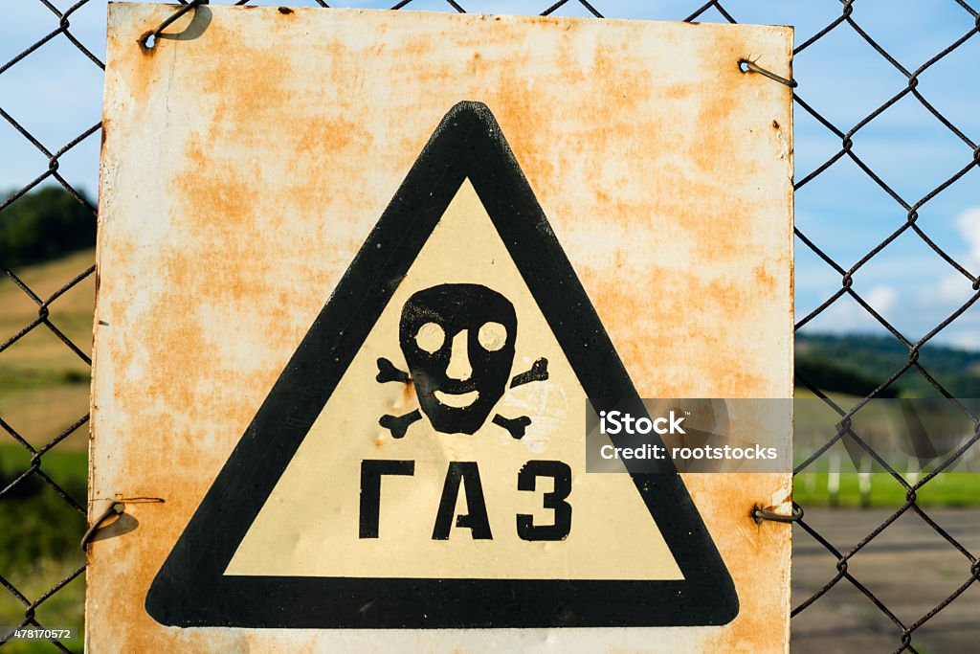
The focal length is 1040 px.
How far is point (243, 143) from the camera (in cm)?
54.0
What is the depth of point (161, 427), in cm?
53.2
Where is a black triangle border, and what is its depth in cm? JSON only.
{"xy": [318, 381], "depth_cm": 52.8}
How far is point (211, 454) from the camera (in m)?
0.530
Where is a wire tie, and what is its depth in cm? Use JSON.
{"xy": [765, 73], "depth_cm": 56.4}
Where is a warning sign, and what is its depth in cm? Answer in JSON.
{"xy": [446, 440], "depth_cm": 52.9}
